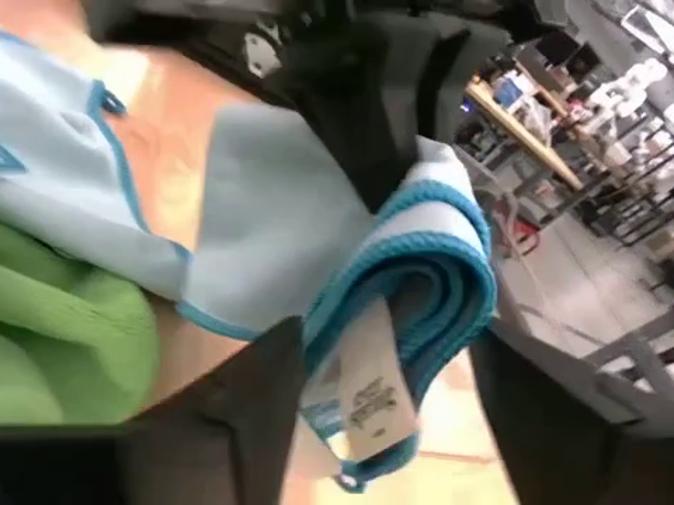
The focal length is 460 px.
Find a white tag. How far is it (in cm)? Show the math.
Location: (368, 400)
Edges: (362, 310), (384, 451)
Size in the image = √((384 − 362)² + (451 − 310)²) = 143 px
Real size ≈ 3.1 cm
Depth = focal length × real size / size in the image = 460 × 3.1 / 143 = 10.0 cm
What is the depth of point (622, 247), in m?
4.69
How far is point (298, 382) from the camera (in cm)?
9.5
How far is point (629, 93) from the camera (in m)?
3.12
